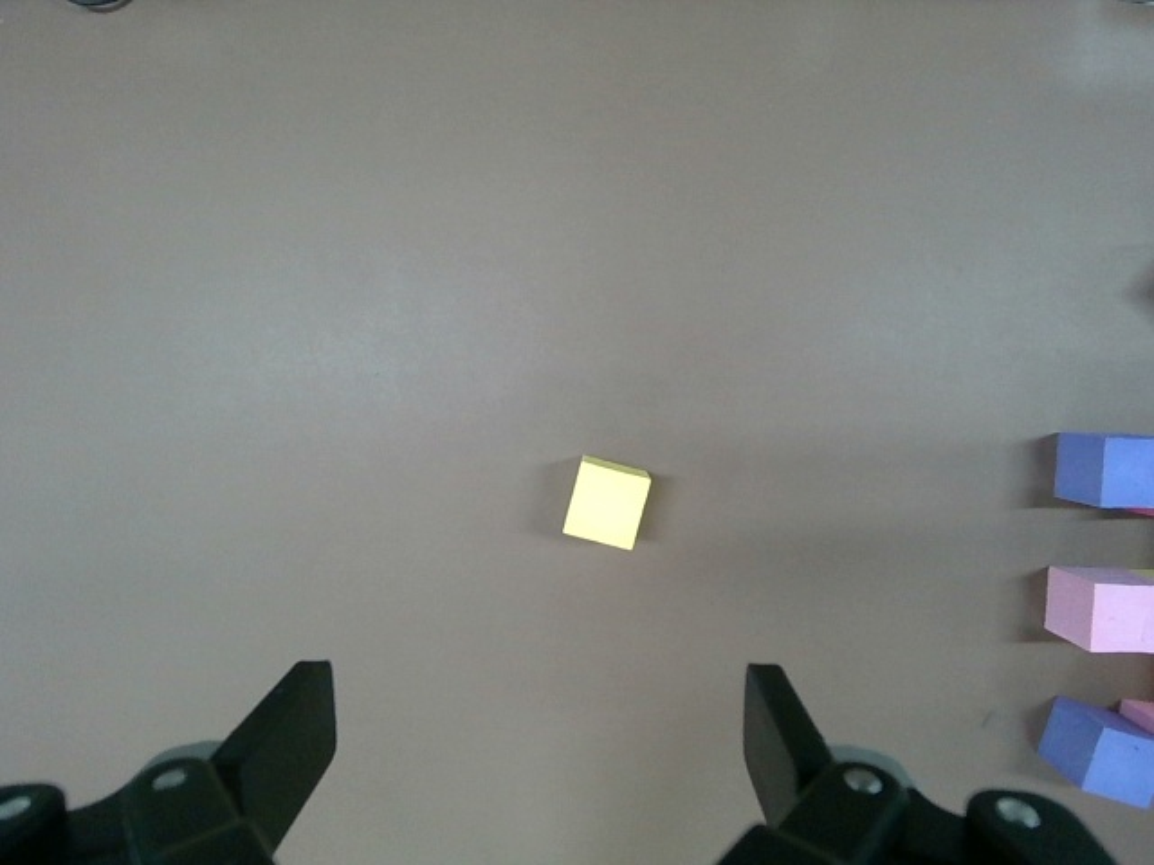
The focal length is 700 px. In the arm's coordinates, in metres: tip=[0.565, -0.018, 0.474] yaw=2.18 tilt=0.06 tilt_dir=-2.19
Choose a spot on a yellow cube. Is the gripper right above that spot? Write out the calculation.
Yellow cube: at (606, 501)
Where the gripper would land: (581, 499)
Gap right in the image ≈ 0.020 m
Gap up in the image ≈ -0.003 m
Image right, in the arm's axes = (cos(yaw), sin(yaw)) = (cos(2.18), sin(2.18)) = (-0.572, 0.820)
Image up, in the arm's axes = (-sin(yaw), cos(yaw)) = (-0.820, -0.572)
Move = gap right × image right + gap up × image up = 0.020 × (-0.572, 0.820) + (-0.003) × (-0.820, -0.572) = (-0.009, 0.018) m
Goal = tip + move = (0.565, -0.018) + (-0.009, 0.018) = (0.556, 0.000) m
Length of the move = √((-0.009)² + 0.018²) = 0.02012 m
Lined up (within 0.02 m)? 0.02012 ≥ 0.02, so no
